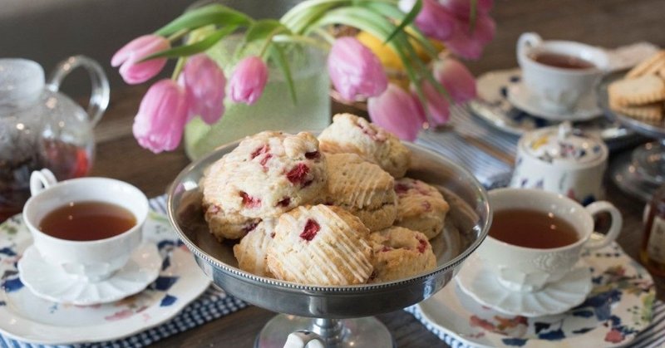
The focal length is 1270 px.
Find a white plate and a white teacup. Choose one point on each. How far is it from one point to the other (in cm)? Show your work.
White plate: pixel (528, 121), depth ≈ 122.9 cm
White teacup: pixel (543, 259), depth ≈ 93.6 cm
Gap in the image plane ≈ 11.9 cm
Depth gap = 122.9 - 93.6 = 29.3 cm
Total distance = √(gap in the image plane² + depth gap²) = √(11.9² + 29.3²) = 31.6 cm
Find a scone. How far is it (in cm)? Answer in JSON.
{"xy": [267, 175], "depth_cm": 81.9}
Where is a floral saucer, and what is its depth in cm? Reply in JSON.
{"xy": [84, 289], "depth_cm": 94.0}
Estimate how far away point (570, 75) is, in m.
1.201
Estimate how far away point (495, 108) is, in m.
1.245
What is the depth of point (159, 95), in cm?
99.9
